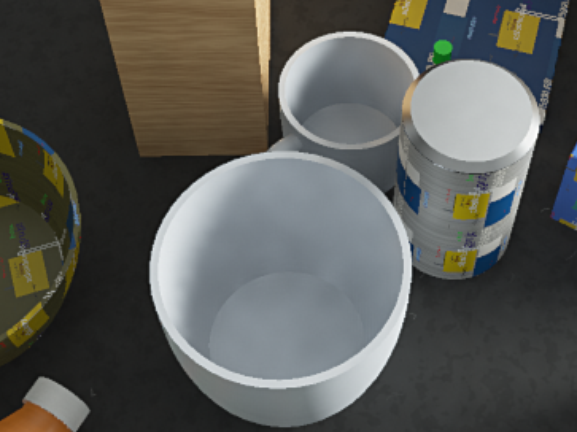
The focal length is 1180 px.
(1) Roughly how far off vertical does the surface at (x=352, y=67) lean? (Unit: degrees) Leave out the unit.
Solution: 2
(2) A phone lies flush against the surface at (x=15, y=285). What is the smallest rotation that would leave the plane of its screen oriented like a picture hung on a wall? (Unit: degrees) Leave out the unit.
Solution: 90
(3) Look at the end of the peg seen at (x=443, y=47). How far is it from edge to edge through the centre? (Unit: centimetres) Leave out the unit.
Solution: 1.1
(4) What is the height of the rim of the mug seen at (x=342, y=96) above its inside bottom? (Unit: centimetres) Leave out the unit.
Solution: 6.1
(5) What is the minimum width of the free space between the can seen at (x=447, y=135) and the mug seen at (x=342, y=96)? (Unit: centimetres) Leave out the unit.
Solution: 0.5
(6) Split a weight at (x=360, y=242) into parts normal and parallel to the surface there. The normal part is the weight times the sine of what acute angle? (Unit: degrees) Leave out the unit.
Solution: 9
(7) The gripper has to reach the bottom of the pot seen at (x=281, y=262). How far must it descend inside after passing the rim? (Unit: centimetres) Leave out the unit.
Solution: 9.4
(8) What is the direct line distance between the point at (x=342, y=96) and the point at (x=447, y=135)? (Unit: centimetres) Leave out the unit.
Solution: 15.9
